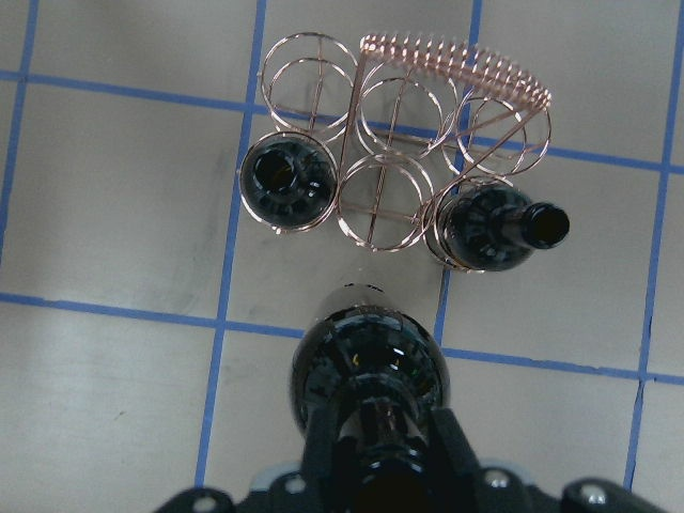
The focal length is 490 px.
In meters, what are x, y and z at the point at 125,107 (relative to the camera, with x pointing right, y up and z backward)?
(-0.240, 0.157, -0.530)

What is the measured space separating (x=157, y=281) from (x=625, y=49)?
1.901 feet

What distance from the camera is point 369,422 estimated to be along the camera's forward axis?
0.156m

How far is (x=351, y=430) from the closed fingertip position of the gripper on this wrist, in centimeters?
1.2

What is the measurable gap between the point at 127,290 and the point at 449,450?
0.483m

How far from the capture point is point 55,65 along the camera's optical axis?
1.728ft

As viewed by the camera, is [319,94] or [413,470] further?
[319,94]

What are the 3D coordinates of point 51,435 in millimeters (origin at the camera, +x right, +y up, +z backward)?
(-320, -196, -529)

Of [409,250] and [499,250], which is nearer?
[499,250]

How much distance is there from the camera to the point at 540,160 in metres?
0.549

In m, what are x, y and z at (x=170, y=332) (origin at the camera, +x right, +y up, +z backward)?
(-0.192, -0.086, -0.534)

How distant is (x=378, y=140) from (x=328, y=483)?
45.3cm

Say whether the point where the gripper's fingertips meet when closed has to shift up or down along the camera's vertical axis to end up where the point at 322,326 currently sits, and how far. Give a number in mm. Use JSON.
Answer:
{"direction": "up", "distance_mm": 24}

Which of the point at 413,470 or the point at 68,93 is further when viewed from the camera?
the point at 68,93

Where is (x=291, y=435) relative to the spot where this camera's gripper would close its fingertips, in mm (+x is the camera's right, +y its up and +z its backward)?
(-73, -139, -381)

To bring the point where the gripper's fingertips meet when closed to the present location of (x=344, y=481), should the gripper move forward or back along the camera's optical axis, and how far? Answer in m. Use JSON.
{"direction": "back", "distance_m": 0.042}

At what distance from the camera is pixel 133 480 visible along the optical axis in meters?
0.534

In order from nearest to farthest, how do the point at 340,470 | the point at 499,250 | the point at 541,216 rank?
1. the point at 340,470
2. the point at 541,216
3. the point at 499,250

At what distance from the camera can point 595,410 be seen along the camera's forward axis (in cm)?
55.4

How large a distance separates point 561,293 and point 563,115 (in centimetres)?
19.8

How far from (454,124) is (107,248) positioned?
15.69 inches

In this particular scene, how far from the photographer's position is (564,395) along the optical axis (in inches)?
21.74

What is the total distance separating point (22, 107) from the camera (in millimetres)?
525

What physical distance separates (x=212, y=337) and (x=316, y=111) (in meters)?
0.270

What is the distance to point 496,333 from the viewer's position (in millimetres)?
549

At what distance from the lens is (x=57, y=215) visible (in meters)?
0.528

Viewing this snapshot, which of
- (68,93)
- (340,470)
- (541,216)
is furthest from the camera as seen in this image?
(68,93)
